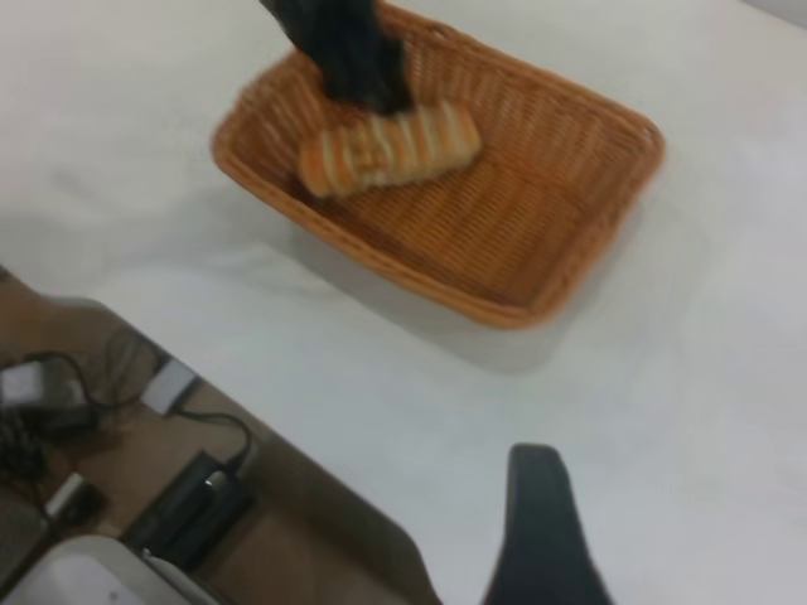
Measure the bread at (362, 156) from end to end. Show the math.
Physical span: about 14.8 cm
Endpoints: (296, 171), (478, 130)
Span in pixels = sqrt((478 - 296)^2 + (171 - 130)^2) = 187 px
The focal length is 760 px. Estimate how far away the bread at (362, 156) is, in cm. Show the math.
Depth = focal length * physical span / span in pixels = 760 * 14.8 / 187 = 60.1 cm
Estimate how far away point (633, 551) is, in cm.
51.4
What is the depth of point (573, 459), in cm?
54.2
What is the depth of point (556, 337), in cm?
58.2
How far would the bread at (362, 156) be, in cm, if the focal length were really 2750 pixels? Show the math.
Depth = focal length * physical span / span in pixels = 2750 * 14.8 / 187 = 217.6 cm
